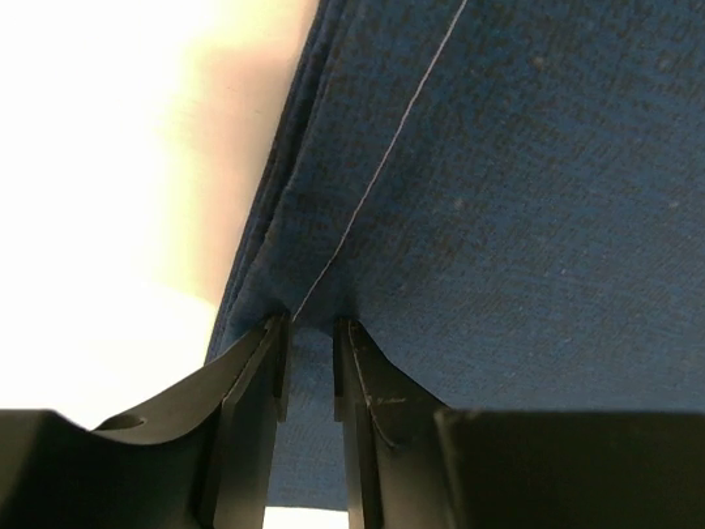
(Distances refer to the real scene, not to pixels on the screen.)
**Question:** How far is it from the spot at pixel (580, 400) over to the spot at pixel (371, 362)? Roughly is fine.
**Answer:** ~5 in.

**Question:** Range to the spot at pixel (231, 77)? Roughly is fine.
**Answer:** ~4 in.

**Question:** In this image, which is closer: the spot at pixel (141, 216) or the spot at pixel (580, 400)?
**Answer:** The spot at pixel (141, 216).

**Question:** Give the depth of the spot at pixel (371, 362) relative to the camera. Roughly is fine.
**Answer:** ~4 in.

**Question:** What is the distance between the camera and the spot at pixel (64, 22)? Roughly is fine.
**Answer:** ~3 in.

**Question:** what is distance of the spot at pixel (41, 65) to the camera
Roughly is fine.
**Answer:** ~4 in.

